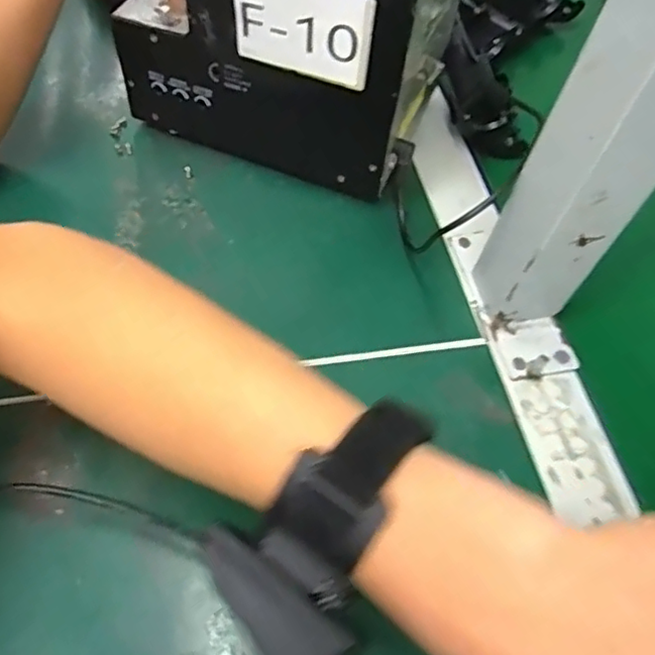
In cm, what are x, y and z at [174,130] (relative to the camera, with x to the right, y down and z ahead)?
(-10.5, -13.4, 41.0)

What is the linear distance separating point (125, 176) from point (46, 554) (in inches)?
9.29

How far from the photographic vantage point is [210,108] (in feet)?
1.250

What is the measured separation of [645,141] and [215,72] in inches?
9.02

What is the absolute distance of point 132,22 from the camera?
0.353 metres

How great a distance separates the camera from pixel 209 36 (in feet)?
1.112

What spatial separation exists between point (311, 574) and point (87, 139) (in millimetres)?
327

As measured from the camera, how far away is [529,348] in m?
0.353

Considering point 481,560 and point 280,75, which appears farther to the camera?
point 280,75

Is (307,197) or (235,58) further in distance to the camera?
(307,197)

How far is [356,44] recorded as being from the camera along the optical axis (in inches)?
12.22

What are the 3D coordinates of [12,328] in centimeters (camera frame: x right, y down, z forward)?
(-11.7, 0.0, 21.8)

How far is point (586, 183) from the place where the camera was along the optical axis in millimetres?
267

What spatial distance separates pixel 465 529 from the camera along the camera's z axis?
20.3 centimetres

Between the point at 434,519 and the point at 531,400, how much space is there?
0.153m

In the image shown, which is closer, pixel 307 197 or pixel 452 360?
pixel 452 360

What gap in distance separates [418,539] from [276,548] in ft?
0.183

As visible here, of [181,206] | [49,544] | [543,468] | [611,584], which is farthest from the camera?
[181,206]

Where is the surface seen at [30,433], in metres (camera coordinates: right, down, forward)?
(-0.150, 0.054, 0.299)

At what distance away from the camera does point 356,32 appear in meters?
0.305

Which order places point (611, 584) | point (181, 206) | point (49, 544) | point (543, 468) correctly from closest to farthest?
point (611, 584) < point (49, 544) < point (543, 468) < point (181, 206)

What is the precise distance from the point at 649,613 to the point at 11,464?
26.6cm

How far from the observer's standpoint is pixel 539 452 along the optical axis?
0.322m
